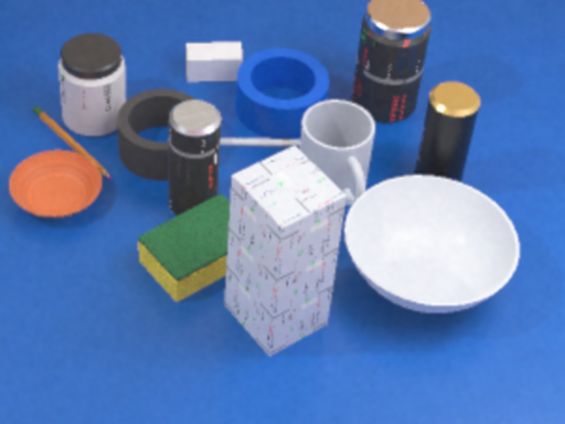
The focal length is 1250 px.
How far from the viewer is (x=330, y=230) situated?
1.152 metres

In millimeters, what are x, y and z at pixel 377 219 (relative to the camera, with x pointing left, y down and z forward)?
(-100, 8, 1333)

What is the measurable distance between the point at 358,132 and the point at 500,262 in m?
0.215

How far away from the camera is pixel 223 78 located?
150.3cm

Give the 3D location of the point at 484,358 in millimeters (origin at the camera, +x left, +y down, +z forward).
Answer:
(-199, 144, 1252)

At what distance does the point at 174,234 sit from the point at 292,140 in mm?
221

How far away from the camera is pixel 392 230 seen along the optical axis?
1342 millimetres

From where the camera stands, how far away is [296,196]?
1.124 m

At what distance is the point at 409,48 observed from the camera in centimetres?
138.8

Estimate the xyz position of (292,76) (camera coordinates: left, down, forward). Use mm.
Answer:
(-13, -162, 1492)

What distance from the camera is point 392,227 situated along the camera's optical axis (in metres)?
1.343

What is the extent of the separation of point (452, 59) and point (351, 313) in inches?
17.07

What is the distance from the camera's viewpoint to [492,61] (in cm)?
156.7

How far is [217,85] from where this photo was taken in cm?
150.2

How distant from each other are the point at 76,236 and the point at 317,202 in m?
0.323

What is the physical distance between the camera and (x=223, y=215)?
1305mm
